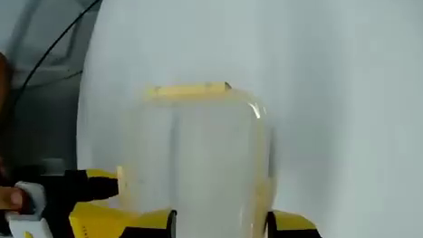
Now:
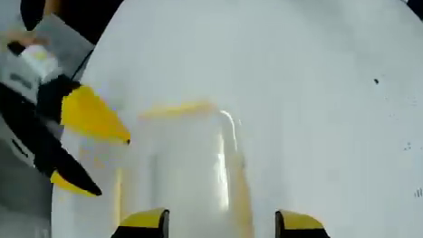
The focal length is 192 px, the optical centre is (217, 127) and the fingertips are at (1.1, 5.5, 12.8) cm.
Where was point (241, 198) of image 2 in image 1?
[256, 197]
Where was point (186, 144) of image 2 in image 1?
[203, 129]
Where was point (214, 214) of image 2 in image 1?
[228, 212]
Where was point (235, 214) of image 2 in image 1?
[249, 212]
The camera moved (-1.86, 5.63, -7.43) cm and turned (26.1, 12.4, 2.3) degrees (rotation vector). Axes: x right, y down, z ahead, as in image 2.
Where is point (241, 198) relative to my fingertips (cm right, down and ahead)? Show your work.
Match in image 1: (256, 197)
Lens distortion: small
With the camera's turn undone = (256, 197) rotated by (-26.1, -12.4, -2.3) degrees = (225, 321)
Parallax in y = 321 - 198 = 123 px
Pixels from centre = 321 - 127 = 194 px
Depth = (focal length × move down - pixels from centre × move ahead) / parallax = (192 × 5.63 - 194 × (-7.43)) / 123 = (1080.96 - (-1441.42)) / 123 = 2522.38 / 123 = 20.5 cm
Right of the camera ≈ 2.7 cm
Down from the camera ≈ 8.0 cm
From the fingertips = (right, down, depth) - fingertips = (2.7, 8.0, 20.5) - (1.1, 5.5, 12.8) = (1.6, 2.5, 7.7) cm
Between the fingers? no
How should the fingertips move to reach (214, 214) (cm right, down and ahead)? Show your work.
Match in image 1: (228, 212)
Lens distortion: small
With the camera's turn undone = (228, 212) rotated by (-26.1, -12.4, -2.3) degrees = (188, 358)
Parallax in y = 358 - 214 = 144 px
Pixels from centre = 358 - 127 = 231 px
Depth = (focal length × move down - pixels from centre × move ahead) / parallax = (192 × 5.63 - 231 × (-7.43)) / 144 = (1080.96 - (-1716.33)) / 144 = 2797.29 / 144 = 19.4 cm
Right of the camera ≈ -0.3 cm
Down from the camera ≈ 9.4 cm
From the fingertips = (right, down, depth) - fingertips = (-0.3, 9.4, 19.4) - (1.1, 5.5, 12.8) = (-1.4, 3.9, 6.6) cm
Between the fingers? no
